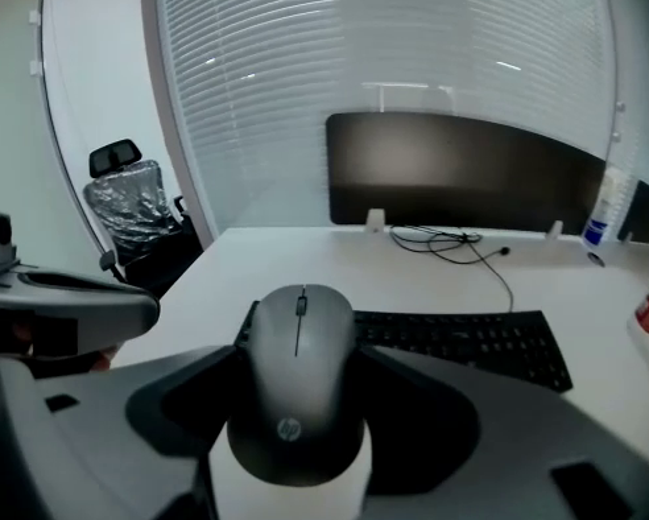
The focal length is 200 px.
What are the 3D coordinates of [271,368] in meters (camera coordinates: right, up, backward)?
(-0.023, -0.050, -0.083)

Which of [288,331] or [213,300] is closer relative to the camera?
[288,331]

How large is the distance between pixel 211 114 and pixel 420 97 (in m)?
0.476

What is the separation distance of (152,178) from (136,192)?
0.135 meters

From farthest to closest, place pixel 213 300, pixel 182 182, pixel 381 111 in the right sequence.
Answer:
pixel 182 182
pixel 381 111
pixel 213 300

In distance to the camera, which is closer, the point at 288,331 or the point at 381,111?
the point at 288,331

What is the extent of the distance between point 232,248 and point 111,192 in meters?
1.156

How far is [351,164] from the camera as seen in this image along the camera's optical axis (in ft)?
1.248

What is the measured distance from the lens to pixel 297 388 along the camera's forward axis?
3.07 inches

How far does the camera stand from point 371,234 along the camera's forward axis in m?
0.458

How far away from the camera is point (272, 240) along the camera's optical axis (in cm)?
46.0

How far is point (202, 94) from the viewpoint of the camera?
1.108 ft

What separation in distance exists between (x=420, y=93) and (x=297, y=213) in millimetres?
388

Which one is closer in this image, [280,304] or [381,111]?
[280,304]

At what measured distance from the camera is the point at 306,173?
0.439 metres

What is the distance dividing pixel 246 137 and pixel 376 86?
1.023 ft

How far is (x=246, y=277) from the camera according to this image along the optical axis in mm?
355

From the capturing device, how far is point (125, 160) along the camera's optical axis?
80.0 centimetres

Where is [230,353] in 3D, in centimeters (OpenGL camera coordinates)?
(-4.1, -4.2, -7.8)

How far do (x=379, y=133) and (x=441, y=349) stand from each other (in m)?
0.364

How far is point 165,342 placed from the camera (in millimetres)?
235

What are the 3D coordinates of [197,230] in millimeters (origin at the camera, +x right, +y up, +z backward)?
(-403, 94, -549)

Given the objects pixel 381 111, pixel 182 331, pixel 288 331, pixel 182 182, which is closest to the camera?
pixel 288 331
